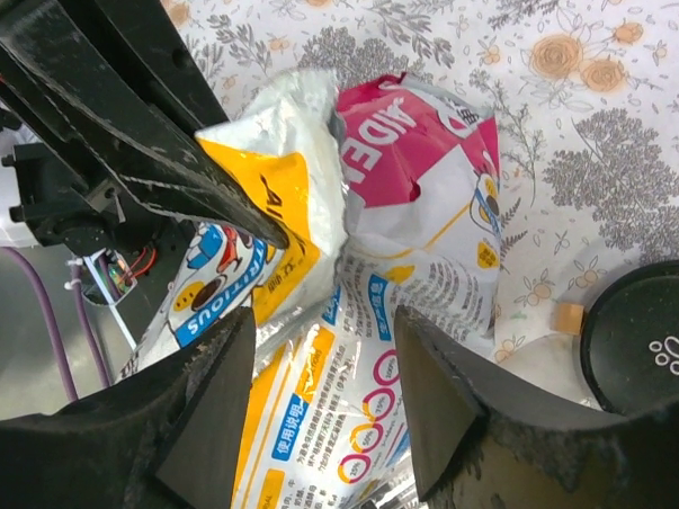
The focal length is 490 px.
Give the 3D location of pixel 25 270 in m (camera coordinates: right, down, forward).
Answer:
(-0.361, 0.019, 0.545)

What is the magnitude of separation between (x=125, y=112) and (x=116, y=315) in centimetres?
38.8

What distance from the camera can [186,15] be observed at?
544 millimetres

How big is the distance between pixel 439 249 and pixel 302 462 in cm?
11.8

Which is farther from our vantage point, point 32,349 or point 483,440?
point 32,349

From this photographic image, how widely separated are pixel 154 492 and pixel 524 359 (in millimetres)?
368

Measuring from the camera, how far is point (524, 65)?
421 millimetres

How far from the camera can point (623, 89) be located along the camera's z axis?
394 millimetres

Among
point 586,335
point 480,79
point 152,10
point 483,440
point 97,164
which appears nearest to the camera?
point 483,440

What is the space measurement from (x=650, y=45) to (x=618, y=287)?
0.203 meters

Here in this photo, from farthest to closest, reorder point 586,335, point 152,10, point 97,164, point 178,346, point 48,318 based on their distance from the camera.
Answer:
point 48,318 > point 586,335 > point 178,346 > point 97,164 > point 152,10

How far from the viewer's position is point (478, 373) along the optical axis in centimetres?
9.3

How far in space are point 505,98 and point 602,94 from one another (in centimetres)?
7.5

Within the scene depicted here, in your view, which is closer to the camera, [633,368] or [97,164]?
[97,164]

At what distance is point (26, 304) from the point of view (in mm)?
554

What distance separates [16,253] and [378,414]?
1.719 feet

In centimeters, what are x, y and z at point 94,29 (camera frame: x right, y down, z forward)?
(-8.8, -8.1, 17.1)

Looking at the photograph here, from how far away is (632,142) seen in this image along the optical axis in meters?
0.387

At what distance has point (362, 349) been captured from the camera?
0.219 m

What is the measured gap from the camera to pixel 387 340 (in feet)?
0.732

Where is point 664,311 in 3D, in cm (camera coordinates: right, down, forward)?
(22.6, 4.0, 34.2)

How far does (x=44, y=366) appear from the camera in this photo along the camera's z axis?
1.746 feet

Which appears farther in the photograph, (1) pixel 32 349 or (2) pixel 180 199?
(1) pixel 32 349
